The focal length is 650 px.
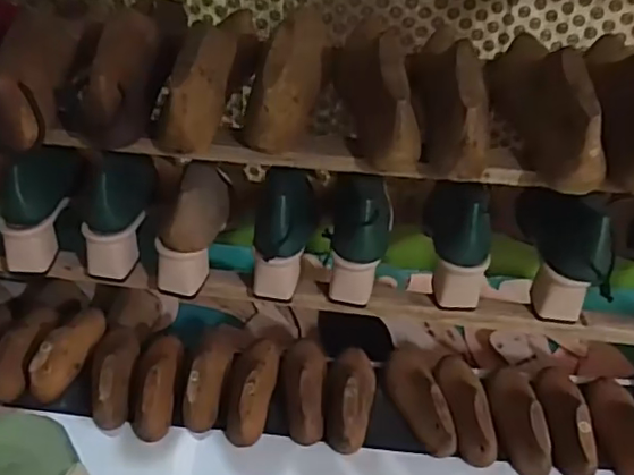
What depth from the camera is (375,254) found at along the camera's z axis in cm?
68.5

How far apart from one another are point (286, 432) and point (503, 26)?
0.579 m

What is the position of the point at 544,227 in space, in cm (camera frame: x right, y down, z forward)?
(24.5, -1.1, 71.2)

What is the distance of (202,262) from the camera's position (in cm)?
69.7

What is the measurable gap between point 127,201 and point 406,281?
0.551m

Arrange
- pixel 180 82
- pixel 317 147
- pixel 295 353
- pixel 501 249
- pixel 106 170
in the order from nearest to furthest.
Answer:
pixel 180 82 < pixel 317 147 < pixel 106 170 < pixel 295 353 < pixel 501 249

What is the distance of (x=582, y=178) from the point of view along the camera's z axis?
1.797 feet

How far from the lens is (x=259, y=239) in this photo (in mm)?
692

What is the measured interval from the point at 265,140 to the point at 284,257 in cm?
14.7

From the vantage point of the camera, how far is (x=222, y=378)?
742mm

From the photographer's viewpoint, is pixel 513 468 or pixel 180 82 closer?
pixel 180 82

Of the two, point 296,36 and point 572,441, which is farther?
point 572,441

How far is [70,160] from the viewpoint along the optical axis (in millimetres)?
755

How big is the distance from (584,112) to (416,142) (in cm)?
13.5

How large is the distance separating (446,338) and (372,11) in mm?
497

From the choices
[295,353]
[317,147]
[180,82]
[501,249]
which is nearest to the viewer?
[180,82]

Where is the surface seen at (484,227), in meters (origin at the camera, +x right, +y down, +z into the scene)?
(0.177, -0.011, 0.697)

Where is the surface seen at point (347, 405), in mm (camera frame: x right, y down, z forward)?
(32, 176, 685)

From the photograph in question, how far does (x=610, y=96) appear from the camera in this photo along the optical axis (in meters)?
0.597

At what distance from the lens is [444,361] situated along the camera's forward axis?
777mm

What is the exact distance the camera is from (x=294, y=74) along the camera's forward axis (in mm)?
593

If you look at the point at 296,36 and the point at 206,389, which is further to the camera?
the point at 206,389

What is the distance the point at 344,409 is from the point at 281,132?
0.980 feet
